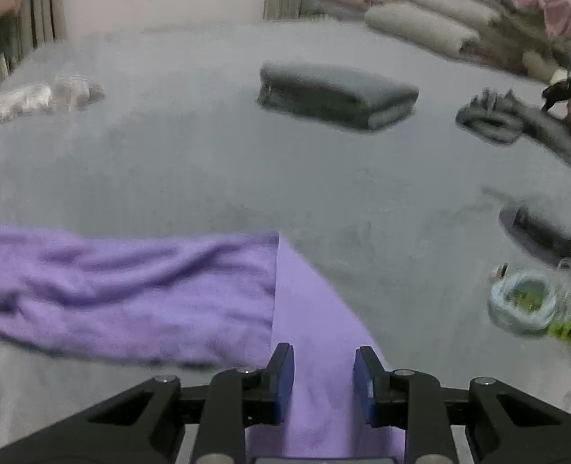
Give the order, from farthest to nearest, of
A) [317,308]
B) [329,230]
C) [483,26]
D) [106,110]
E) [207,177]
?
[483,26] → [106,110] → [207,177] → [329,230] → [317,308]

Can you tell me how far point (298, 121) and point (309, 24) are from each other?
1152mm

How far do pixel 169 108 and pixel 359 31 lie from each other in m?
1.15

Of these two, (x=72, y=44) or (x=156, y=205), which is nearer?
(x=156, y=205)

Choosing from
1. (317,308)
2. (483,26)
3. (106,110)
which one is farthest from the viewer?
(483,26)

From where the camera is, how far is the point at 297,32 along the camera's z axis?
1.17 metres

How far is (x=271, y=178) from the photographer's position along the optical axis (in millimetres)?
339

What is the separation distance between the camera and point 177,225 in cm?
27.7

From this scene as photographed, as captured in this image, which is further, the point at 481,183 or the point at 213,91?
the point at 213,91

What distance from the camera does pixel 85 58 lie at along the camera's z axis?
90.0 cm

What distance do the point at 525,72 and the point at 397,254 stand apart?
1.35 meters

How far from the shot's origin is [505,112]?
55.0 cm

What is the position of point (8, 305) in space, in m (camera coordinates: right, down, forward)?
(-0.184, 0.042, 0.191)

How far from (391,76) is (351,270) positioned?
0.63 meters

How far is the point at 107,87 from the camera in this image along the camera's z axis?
1.993 feet

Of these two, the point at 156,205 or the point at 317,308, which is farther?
the point at 156,205

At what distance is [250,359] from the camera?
182mm

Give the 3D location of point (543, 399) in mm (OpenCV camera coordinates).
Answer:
(146, 94, 159)

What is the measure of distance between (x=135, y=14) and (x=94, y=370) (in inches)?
105.29

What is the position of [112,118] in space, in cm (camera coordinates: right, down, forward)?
(-24.4, -16.1, 46.8)

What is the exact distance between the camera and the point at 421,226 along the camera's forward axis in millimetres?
287

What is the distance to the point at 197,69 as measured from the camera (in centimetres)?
69.1

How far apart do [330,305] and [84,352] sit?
142mm
